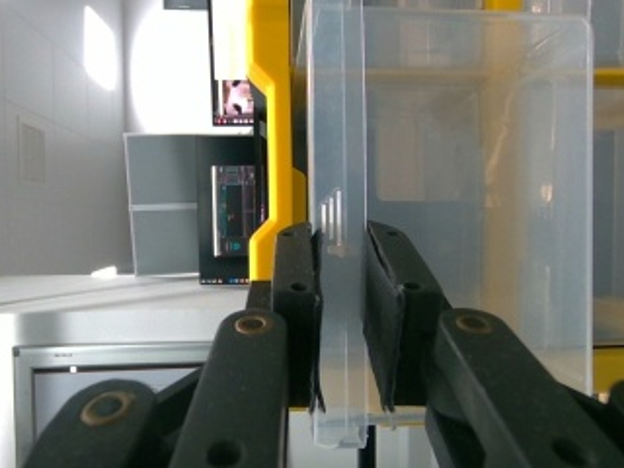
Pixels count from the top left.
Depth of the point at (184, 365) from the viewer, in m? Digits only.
1.29
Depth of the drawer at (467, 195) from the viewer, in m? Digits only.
0.16
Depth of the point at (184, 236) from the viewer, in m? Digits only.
1.96
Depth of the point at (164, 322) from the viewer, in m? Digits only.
1.30
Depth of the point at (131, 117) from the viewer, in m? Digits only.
3.58
